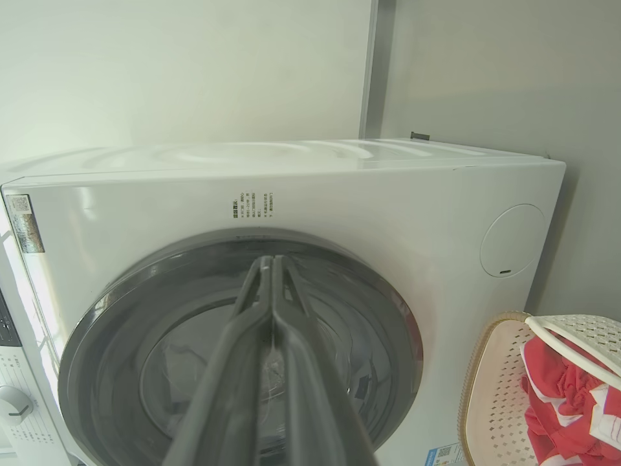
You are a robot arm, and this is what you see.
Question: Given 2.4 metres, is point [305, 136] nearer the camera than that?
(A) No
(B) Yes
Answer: B

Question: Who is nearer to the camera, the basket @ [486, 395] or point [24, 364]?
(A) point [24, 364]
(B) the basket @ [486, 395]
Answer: A

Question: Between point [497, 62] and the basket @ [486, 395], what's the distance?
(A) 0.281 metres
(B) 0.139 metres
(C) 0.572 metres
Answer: C

